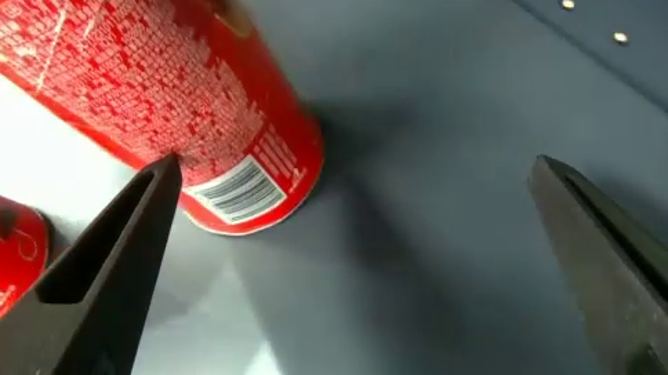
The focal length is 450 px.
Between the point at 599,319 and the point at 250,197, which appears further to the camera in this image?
the point at 250,197

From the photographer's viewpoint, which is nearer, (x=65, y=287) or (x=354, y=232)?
(x=65, y=287)

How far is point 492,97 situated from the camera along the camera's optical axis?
180 millimetres

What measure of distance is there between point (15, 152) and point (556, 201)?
258mm

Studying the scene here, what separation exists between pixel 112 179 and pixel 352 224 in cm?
11.9

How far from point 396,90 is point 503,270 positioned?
0.278 feet

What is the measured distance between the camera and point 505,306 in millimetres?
150

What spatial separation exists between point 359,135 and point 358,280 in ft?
0.198

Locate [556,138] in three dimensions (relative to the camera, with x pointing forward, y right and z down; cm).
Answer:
(16.8, 8.2, -1.8)

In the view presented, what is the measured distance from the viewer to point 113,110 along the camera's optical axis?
0.110 meters

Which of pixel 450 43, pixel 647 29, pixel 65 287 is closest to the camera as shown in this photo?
pixel 65 287

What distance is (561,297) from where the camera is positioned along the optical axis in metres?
0.147

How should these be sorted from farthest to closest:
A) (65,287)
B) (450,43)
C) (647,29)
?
(450,43)
(647,29)
(65,287)

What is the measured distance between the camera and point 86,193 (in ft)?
0.686

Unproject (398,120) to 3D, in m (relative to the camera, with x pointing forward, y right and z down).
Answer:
(0.186, 0.026, -0.027)

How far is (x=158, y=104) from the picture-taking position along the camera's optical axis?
113 mm

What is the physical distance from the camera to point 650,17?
146mm

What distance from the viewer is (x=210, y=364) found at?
0.536 ft

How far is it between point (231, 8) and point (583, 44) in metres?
0.134

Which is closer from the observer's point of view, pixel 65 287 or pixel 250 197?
pixel 65 287

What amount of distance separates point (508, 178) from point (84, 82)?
0.455 feet

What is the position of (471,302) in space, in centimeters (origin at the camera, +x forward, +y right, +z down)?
(15.3, 4.6, 3.9)

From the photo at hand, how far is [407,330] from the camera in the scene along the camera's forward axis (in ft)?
0.503
